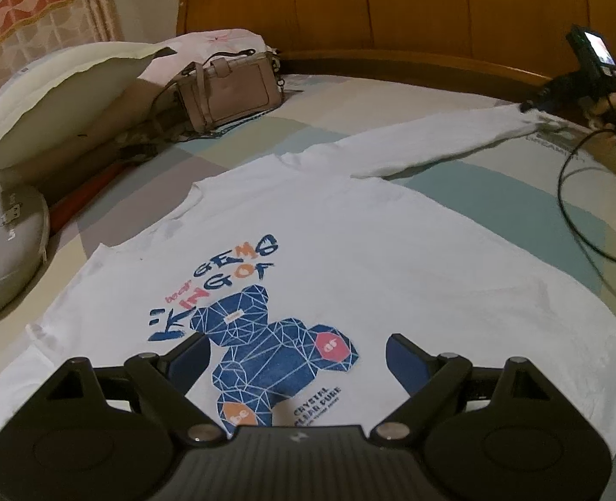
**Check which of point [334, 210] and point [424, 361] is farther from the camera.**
point [334, 210]

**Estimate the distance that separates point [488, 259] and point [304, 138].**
34.7 centimetres

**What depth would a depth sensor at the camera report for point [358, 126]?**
48.9 centimetres

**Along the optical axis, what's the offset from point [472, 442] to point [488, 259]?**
19.3 centimetres

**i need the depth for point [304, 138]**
49.0 centimetres

